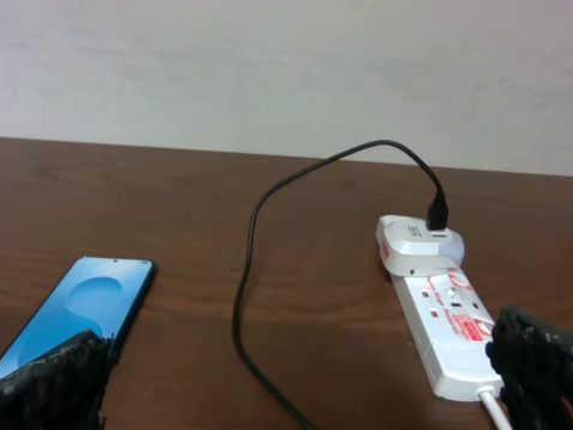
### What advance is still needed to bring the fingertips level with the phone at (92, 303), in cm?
18.1 cm.

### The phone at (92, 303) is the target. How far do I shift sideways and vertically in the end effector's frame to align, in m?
0.156 m to the left and 0.125 m down.

